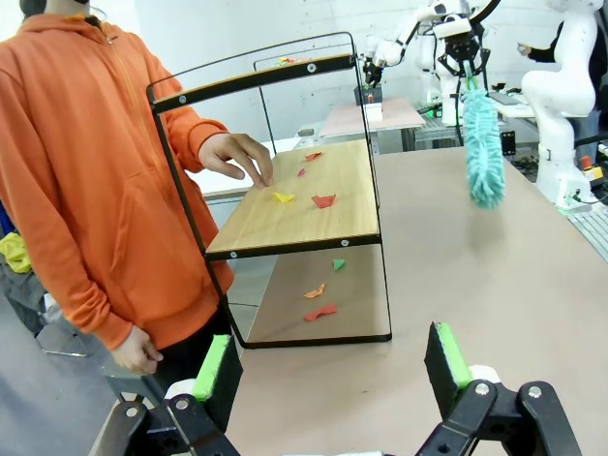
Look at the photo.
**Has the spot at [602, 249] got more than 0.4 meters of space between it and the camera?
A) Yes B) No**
A) Yes

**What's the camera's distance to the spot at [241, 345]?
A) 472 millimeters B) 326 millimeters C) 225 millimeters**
A) 472 millimeters

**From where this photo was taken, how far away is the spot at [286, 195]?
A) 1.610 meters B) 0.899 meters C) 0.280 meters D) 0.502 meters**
D) 0.502 meters

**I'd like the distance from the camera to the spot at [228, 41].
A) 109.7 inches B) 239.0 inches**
A) 109.7 inches

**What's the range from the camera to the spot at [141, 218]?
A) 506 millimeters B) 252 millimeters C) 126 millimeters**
A) 506 millimeters

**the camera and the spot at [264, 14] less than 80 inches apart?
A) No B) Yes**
A) No

